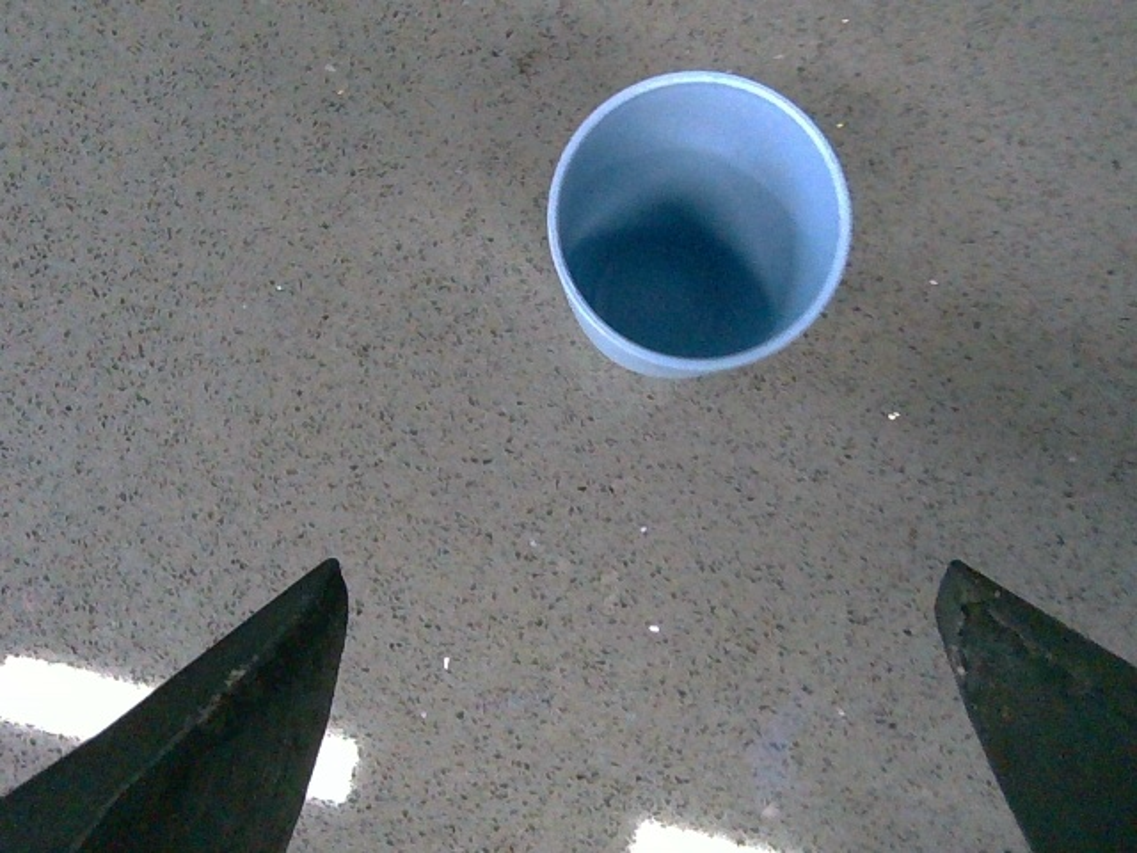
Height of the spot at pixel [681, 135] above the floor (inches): 3.0
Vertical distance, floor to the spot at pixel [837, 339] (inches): 0.0
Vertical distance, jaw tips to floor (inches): 7.0
